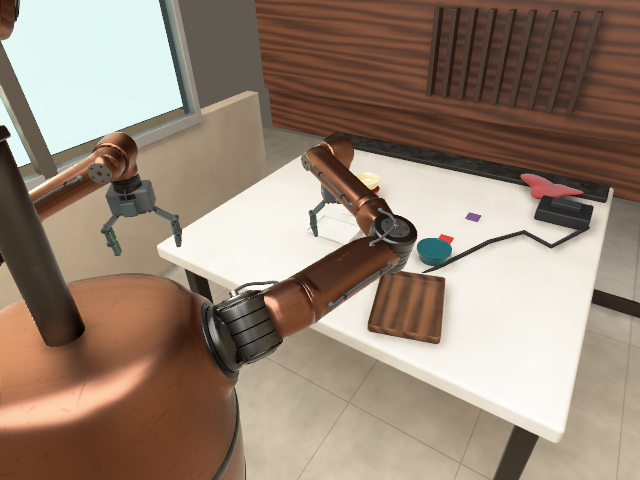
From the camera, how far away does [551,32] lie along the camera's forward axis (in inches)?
63.27

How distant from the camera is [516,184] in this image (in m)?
1.85

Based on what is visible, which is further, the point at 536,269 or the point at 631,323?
the point at 631,323

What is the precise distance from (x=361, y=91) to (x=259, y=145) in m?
1.07

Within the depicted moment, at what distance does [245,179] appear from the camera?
304.3 centimetres

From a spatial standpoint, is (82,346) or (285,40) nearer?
(82,346)

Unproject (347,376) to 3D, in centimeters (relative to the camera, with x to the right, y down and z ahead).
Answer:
(12.9, 64.1, 197.1)

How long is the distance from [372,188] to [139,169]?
1.33m

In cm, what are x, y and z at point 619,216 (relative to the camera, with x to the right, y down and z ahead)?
(211.9, -16.6, 297.2)

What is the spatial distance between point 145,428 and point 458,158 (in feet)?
6.12

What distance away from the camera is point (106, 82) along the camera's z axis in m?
2.06

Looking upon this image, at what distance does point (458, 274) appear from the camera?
4.512ft

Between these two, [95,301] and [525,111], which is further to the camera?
[525,111]

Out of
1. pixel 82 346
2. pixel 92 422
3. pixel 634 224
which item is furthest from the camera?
pixel 634 224

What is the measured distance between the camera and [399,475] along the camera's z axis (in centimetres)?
159.7

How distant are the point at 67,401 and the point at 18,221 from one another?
0.716 feet

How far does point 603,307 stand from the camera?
2262 millimetres

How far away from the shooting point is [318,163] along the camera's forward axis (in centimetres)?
108.2

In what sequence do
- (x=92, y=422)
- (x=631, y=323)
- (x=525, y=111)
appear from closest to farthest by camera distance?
1. (x=92, y=422)
2. (x=525, y=111)
3. (x=631, y=323)

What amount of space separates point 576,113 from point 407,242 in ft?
4.40

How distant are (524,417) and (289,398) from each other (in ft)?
3.75

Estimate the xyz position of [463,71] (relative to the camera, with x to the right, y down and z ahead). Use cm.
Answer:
(63.2, -74.2, 185.0)

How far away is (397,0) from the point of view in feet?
6.24
